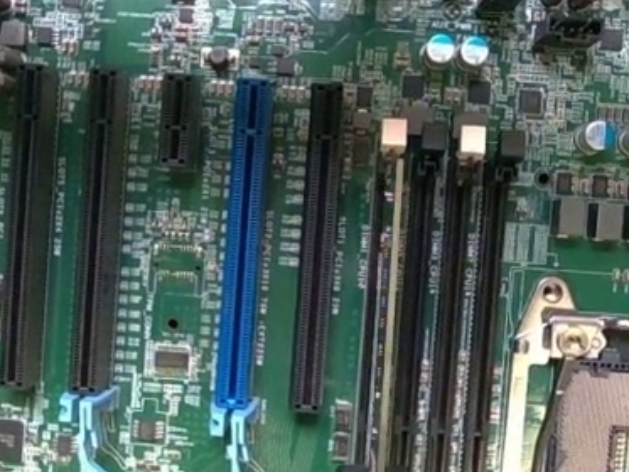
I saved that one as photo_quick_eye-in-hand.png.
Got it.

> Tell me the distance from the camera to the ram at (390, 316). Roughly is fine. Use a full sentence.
Seen from the camera, the ram at (390, 316) lies at a depth of 0.19 metres.
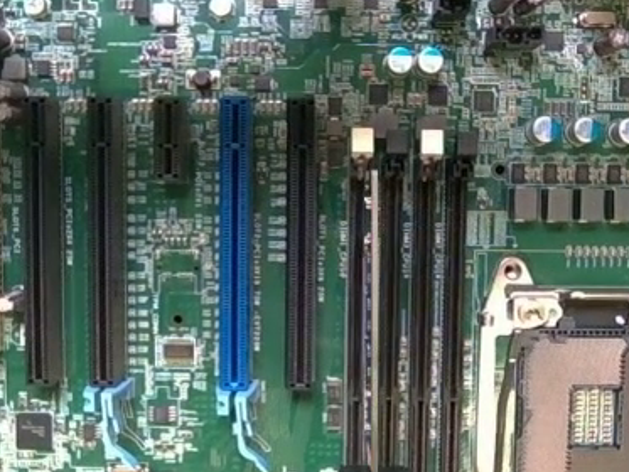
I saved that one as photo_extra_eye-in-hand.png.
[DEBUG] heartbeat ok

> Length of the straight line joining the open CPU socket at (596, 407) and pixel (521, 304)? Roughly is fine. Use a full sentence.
The 3D distance between the open CPU socket at (596, 407) and pixel (521, 304) comes to 0.04 metres.
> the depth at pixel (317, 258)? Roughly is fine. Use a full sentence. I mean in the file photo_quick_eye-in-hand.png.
From the look of it, pixel (317, 258) is 0.19 metres from the camera.
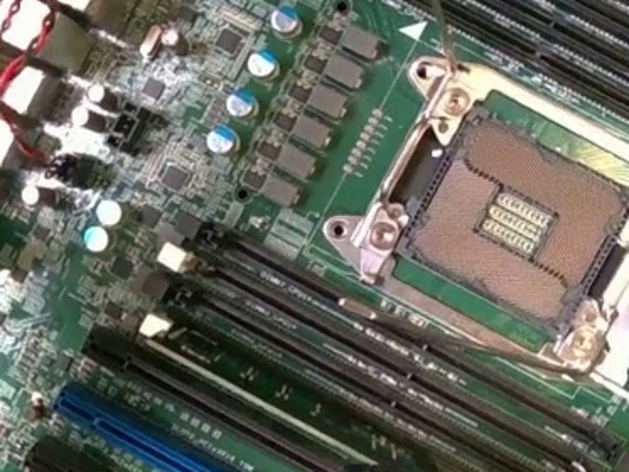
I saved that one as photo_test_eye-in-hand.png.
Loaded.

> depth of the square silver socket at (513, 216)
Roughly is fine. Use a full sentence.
The square silver socket at (513, 216) appears at a camera distance of 0.21 metres.
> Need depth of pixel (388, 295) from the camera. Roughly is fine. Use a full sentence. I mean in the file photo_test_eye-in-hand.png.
The estimated depth of pixel (388, 295) from the camera is 0.21 metres.
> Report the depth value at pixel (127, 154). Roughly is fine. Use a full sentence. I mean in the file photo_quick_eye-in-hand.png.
Pixel (127, 154) sits 0.19 metres from the camera.
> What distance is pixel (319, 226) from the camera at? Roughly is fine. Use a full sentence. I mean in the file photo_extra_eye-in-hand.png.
Measured from the camera, pixel (319, 226) is 0.21 metres away.
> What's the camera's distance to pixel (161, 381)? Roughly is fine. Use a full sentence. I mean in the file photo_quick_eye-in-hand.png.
Measured from the camera, pixel (161, 381) is 0.19 metres away.
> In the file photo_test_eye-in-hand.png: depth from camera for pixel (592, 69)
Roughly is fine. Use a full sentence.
The z-distance from the camera to pixel (592, 69) is 0.20 metres.
